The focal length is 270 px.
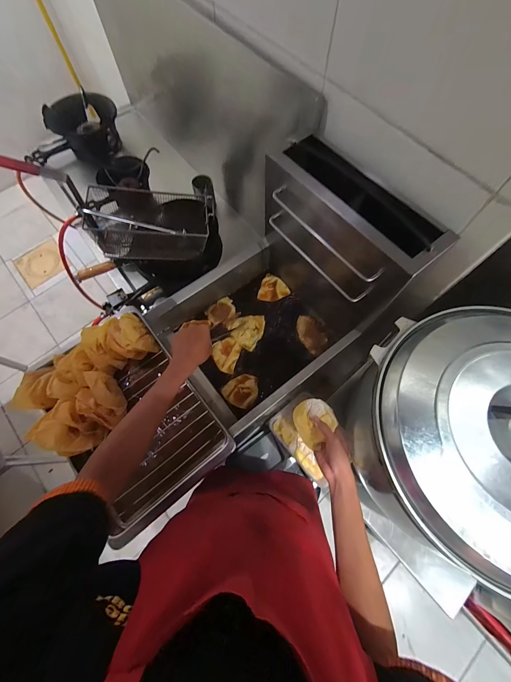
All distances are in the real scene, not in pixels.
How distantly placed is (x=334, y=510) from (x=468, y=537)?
7.74 inches

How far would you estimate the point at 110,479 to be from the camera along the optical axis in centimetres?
40.8

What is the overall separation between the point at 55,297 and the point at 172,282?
97.5 centimetres

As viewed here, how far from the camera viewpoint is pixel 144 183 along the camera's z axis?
1.096 meters

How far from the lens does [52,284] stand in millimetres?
1686

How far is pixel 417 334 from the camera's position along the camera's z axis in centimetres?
56.1

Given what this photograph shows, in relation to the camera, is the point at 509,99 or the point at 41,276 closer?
the point at 509,99

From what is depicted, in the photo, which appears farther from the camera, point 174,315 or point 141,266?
point 141,266

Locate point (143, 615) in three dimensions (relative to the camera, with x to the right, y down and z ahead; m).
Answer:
(-0.085, 0.210, 0.208)

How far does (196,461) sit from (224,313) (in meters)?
0.433

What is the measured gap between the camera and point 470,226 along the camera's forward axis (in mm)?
481

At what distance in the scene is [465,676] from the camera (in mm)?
1025

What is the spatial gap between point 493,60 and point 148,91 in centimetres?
147.8

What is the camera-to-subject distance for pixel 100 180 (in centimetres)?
106.3

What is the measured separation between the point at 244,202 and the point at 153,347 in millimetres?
829

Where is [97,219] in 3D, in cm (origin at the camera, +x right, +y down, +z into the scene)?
(-63.7, -49.0, 110.0)

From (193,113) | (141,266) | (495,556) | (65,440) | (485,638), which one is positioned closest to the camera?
(495,556)

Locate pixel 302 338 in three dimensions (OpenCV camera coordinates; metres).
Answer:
(0.141, -0.009, 0.812)

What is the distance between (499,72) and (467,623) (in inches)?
67.18

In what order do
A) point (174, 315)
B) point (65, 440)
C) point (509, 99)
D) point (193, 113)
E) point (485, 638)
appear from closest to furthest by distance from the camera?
1. point (509, 99)
2. point (65, 440)
3. point (174, 315)
4. point (485, 638)
5. point (193, 113)

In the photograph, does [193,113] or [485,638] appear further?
[193,113]

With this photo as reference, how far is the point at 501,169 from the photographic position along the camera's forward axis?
40.6cm

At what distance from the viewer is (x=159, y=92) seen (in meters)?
1.294
